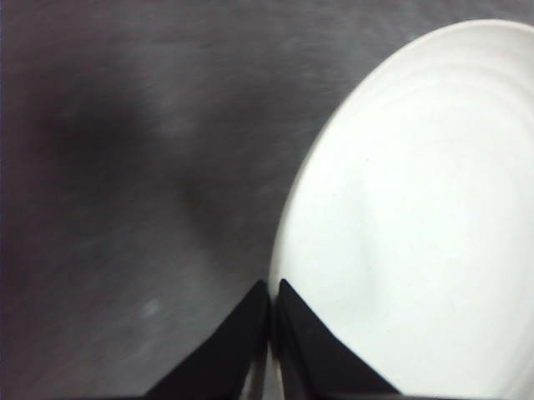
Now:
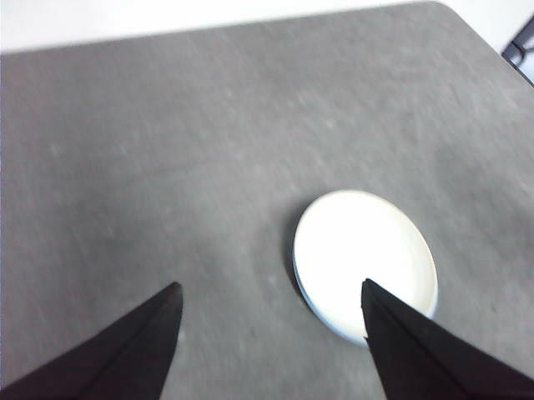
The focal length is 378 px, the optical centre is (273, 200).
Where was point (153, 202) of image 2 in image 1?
[142, 82]
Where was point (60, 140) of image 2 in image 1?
out of view
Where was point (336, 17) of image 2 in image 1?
out of view
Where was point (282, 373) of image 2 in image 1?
hidden
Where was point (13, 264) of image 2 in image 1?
out of view
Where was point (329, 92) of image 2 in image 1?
out of view
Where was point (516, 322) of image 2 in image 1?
out of view
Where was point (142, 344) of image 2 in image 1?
on the gripper
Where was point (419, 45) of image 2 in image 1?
out of view
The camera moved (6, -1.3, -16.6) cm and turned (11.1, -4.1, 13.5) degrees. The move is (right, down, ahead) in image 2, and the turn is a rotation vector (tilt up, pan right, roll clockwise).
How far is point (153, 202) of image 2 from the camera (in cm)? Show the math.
In image 1: (142, 82)
Lens distortion: small
Without the rotation = (142, 82) rotated by (-11.1, 4.1, -13.5) degrees = (161, 188)
Shift in y = 188 − 202 = -14 px
Pixels from centre = 188 − 200 = -12 px
Depth = (focal length × move down − pixels from centre × move ahead) / shift = (378 × (-1.3) − (-12) × (-16.6)) / (-14) = (-491.4 − 199.2) / (-14) = -690.6 / (-14) = 49.3 cm
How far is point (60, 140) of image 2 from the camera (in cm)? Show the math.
In image 1: out of view, so can't triangulate
Depth by eye ≈ 51.1 cm
